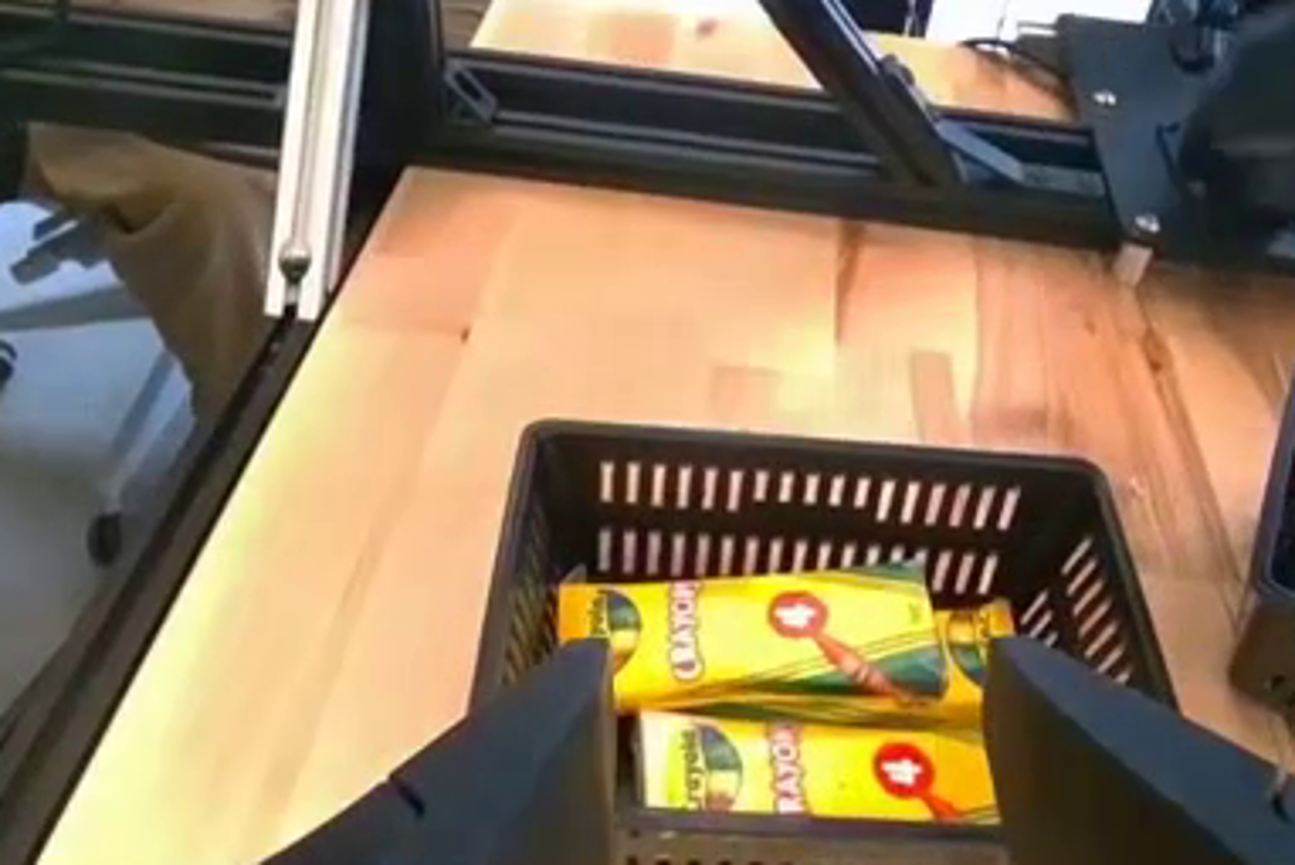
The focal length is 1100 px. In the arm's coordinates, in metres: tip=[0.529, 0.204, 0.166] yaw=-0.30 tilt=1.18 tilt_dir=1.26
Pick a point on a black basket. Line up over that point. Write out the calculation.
Black basket: pixel (639, 503)
Going straight down, the gripper lands: below the picture
Offset right in the picture ~ -0.029 m
Offset up in the picture ~ 0.148 m
Picture right, in the arm's axes = (cos(yaw), sin(yaw)) = (cos(-0.30), sin(-0.30)) = (0.955, -0.296)
Picture up, in the arm's axes = (-sin(yaw), cos(yaw)) = (0.296, 0.955)
Move = offset right * picture right + offset up * picture up = -0.029 * (0.955, -0.296) + 0.148 * (0.296, 0.955) = (0.016, 0.150) m
Goal = tip + move = (0.529, 0.204) + (0.016, 0.150) = (0.545, 0.354) m
Length of the move = sqrt(0.016**2 + 0.150**2) = 0.151 m
Already lined up (within 0.02 m)? 0.151 >= 0.02, so no
